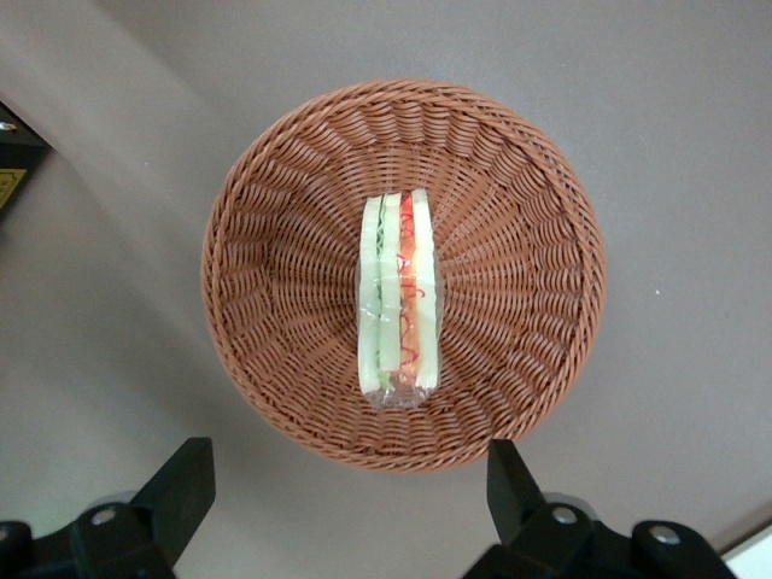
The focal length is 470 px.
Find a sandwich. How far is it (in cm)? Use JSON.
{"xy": [398, 308], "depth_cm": 29.4}
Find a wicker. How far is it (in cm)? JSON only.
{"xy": [352, 437], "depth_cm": 38.4}
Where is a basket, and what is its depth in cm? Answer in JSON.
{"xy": [279, 278], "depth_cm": 38.9}
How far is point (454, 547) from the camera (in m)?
0.454
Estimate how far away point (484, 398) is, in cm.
38.7
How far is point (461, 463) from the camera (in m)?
0.367
